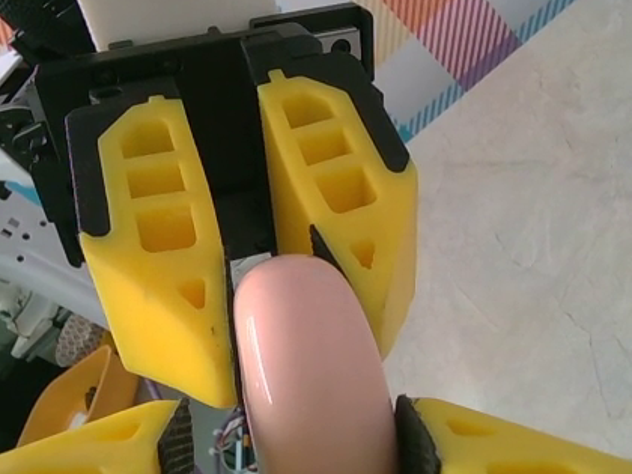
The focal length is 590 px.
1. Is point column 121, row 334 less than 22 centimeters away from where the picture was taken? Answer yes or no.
yes
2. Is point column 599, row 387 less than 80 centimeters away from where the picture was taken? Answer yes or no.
yes
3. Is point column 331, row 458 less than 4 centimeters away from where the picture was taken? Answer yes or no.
no
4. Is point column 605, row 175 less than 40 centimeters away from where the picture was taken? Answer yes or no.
no
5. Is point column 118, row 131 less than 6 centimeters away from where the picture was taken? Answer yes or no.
no
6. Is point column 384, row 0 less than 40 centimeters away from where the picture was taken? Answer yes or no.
no
